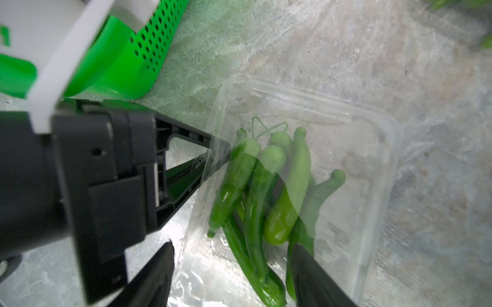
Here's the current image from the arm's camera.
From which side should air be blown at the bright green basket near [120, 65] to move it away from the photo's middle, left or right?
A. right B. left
A. right
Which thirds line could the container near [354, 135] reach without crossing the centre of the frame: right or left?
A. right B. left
A. right
